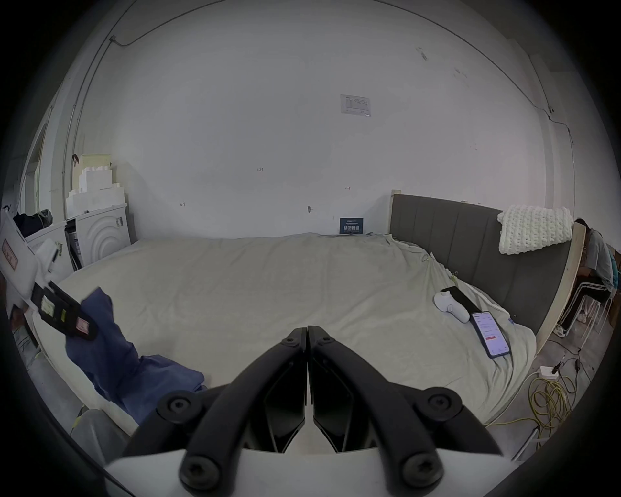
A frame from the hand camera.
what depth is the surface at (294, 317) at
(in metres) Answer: 0.450 m.
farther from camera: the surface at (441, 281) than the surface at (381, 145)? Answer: No.
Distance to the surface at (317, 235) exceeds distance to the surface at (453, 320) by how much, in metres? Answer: 0.845 m.
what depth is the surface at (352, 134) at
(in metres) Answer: 1.110 m.
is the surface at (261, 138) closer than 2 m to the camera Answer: Yes.
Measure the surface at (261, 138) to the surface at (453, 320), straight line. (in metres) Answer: 1.390 m.
